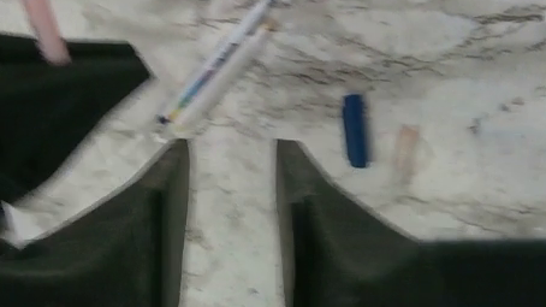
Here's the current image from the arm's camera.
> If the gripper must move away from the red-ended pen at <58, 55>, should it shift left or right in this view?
right
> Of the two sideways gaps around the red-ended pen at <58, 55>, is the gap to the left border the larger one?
no
